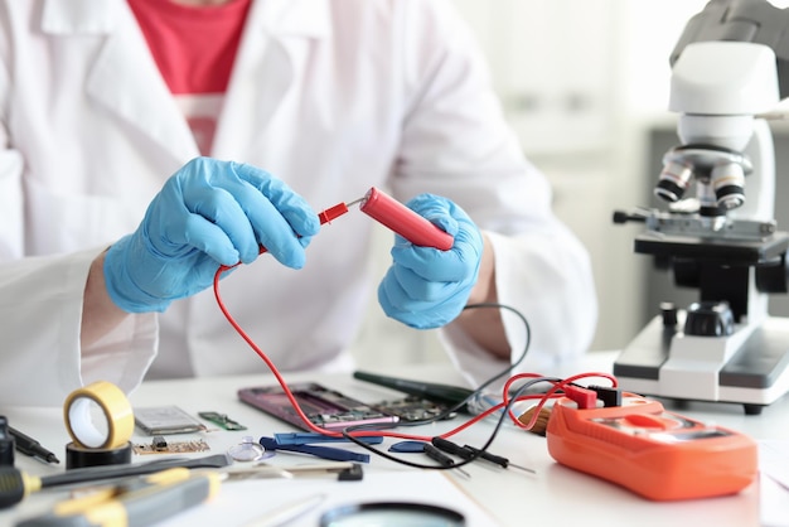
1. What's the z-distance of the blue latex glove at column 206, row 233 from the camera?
1066 mm
